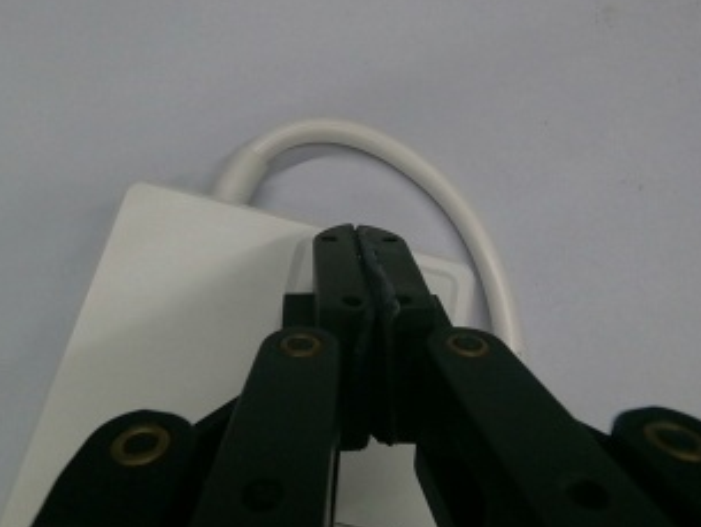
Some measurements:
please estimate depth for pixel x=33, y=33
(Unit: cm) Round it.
Somewhere near 15 centimeters.

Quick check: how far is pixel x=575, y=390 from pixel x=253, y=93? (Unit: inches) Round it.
Somewhere around 5 inches.

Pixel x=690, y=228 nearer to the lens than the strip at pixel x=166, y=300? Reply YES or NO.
NO

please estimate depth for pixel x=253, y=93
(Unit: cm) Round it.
Somewhere near 15 centimeters.

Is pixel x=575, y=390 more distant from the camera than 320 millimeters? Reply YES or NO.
NO

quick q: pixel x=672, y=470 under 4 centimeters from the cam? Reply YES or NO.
NO

